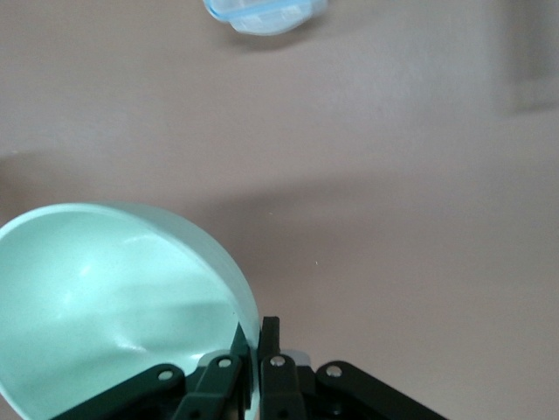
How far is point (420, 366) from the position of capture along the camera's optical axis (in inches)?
18.09

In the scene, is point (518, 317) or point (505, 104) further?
point (518, 317)

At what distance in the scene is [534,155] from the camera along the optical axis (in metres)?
0.371

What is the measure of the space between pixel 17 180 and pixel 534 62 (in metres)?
0.699

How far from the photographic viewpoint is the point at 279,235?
0.454m

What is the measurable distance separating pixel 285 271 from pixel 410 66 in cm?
29.5

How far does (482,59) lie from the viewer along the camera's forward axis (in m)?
0.359

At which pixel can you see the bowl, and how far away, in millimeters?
(106, 297), 179 millimeters

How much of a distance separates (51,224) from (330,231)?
1.108ft

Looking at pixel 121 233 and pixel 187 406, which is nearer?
pixel 187 406

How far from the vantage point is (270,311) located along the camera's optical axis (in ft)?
1.588

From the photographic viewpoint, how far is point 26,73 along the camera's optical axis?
468 millimetres

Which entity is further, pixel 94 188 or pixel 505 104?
pixel 94 188

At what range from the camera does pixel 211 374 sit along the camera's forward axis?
4.35 inches

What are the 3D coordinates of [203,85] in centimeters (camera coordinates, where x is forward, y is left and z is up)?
(42.4, 9.9, 15.9)

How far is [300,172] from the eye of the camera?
1.408 feet

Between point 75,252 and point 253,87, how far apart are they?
1.020 ft

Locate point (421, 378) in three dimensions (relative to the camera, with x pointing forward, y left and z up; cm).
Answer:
(46.3, -19.3, -23.1)
